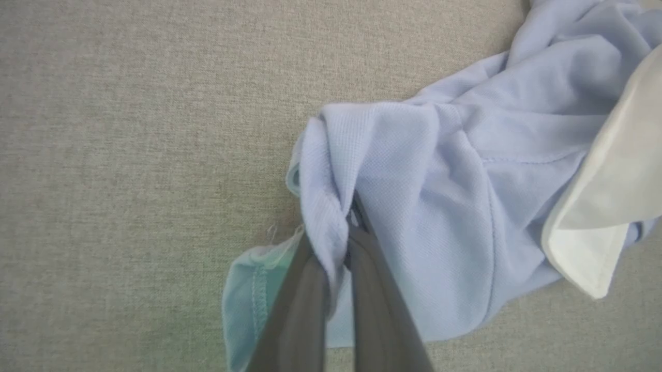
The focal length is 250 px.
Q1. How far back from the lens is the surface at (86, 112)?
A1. Estimated at 0.116 m.

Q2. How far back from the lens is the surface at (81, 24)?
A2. Estimated at 0.124 m.

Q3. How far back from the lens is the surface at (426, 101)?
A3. Estimated at 0.138 m.

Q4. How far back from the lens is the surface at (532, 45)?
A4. Estimated at 0.160 m.

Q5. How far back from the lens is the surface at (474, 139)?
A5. Estimated at 0.119 m.

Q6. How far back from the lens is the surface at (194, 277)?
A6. Estimated at 0.112 m.

